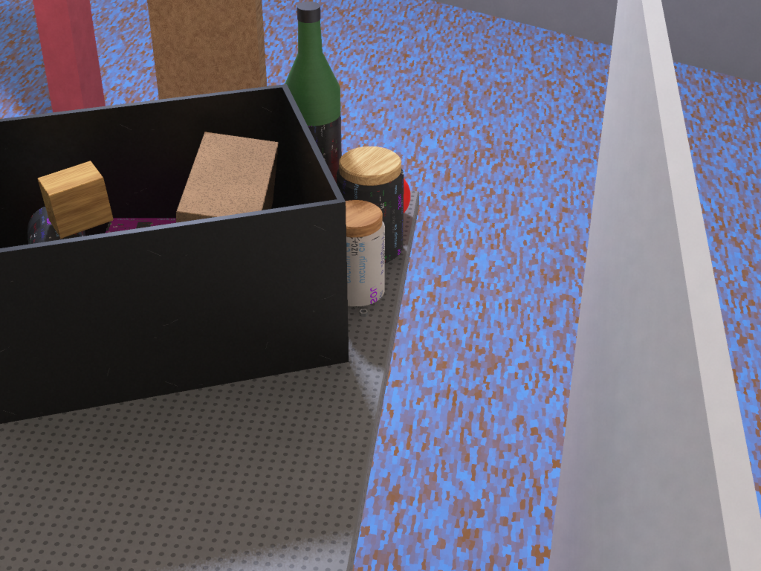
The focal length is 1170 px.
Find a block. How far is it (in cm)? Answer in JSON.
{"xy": [76, 199], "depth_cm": 130.7}
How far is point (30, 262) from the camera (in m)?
1.194
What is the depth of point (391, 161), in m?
1.498
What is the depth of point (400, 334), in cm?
293.7
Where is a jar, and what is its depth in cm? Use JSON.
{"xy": [365, 253], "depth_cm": 142.1}
